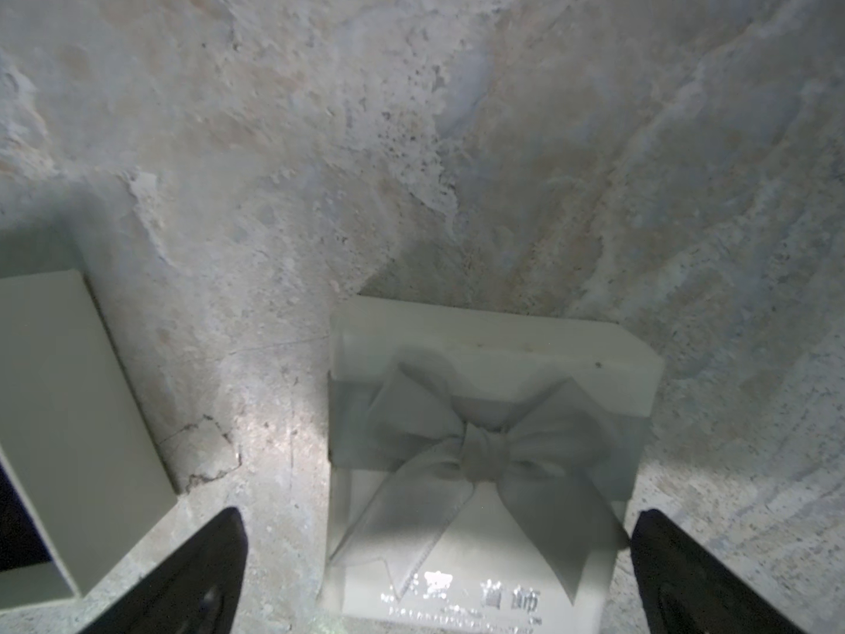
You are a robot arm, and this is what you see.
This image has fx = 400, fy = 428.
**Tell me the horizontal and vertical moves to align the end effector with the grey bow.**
0.1 centimetres to the right; 2.0 centimetres up.

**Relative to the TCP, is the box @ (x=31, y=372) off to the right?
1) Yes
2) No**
2) No

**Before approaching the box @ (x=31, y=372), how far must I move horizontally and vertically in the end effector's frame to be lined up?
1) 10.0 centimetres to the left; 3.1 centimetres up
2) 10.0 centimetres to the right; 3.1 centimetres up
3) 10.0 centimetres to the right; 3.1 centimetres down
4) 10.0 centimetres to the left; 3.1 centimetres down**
1) 10.0 centimetres to the left; 3.1 centimetres up

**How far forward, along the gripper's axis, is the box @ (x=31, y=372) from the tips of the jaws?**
1.7 centimetres.

